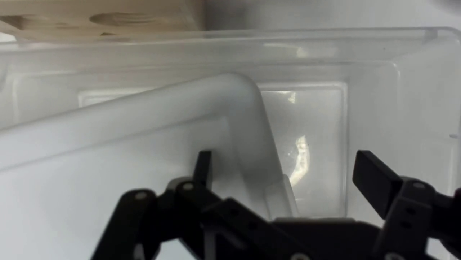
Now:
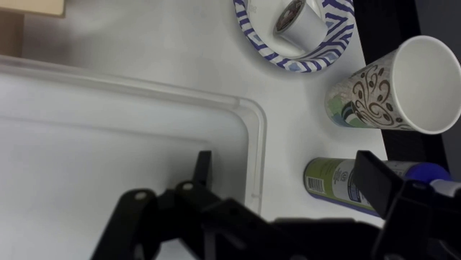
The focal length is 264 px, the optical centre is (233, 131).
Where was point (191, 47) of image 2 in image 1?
out of view
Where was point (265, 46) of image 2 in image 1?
out of view
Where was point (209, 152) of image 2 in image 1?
moved
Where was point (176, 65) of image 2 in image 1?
[347, 18]
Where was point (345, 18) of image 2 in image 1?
out of view
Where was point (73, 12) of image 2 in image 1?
out of view
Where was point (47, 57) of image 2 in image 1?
[227, 26]
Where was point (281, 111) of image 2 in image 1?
out of view
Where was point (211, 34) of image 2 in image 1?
out of view
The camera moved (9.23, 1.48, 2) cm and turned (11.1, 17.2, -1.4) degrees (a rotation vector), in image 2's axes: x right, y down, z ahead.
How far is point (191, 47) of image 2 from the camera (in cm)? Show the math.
In image 1: out of view, so can't triangulate
Depth by eye: about 29.4 cm
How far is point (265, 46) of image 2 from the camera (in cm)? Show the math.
In image 1: out of view, so can't triangulate
Depth by eye: about 28.0 cm
